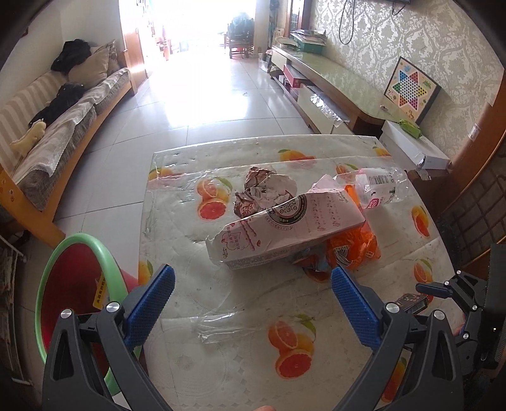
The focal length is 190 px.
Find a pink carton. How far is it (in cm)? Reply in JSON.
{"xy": [285, 228], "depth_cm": 18.0}
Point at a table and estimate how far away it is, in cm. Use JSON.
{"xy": [195, 297], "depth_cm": 20.8}
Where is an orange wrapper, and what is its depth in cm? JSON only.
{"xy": [354, 250], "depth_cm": 19.1}
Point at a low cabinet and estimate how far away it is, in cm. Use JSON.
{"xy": [332, 82], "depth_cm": 77.2}
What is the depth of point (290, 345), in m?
0.18
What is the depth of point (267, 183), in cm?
23.6
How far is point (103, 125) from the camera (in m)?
1.25
